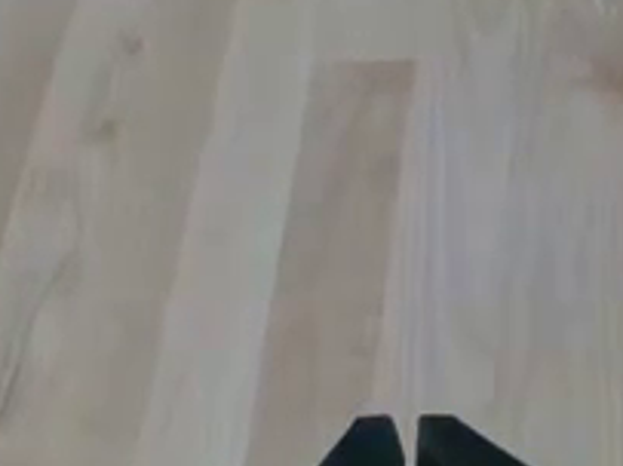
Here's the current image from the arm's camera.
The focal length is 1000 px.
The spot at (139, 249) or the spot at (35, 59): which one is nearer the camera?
The spot at (139, 249)
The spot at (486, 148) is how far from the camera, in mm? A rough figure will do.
420 mm
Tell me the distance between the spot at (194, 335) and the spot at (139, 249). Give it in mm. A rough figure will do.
53 mm
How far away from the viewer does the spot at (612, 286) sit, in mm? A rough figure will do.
375 mm
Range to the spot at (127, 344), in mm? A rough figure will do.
420 mm
